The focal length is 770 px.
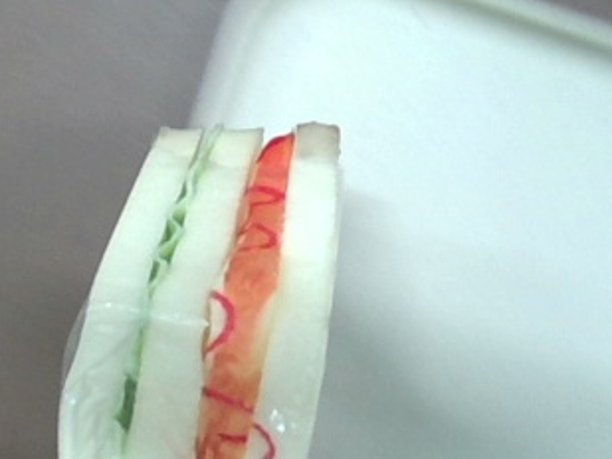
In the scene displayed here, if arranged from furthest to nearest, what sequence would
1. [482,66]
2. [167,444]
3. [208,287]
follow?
1. [482,66]
2. [208,287]
3. [167,444]

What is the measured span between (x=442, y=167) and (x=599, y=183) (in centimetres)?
4.8

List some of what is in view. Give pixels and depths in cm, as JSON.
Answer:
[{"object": "wrapped sandwich", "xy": [203, 426], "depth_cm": 13.2}]

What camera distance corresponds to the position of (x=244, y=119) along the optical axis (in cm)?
25.3

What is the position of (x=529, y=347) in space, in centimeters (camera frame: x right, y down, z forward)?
(7.2, 3.9, 25.5)

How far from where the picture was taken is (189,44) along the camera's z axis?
0.254 m

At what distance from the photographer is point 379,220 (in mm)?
254

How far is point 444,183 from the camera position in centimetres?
25.3

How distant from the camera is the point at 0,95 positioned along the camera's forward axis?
256 mm

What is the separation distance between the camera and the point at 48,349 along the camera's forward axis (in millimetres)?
260

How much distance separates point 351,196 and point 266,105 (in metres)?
0.040

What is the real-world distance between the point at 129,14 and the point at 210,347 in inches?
5.88

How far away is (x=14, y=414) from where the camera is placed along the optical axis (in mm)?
262

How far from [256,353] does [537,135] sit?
0.145 m

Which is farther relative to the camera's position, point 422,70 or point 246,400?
point 422,70

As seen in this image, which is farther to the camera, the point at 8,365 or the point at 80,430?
the point at 8,365

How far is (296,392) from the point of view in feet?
0.458

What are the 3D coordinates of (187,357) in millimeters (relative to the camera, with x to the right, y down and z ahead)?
(-22, 24, 139)
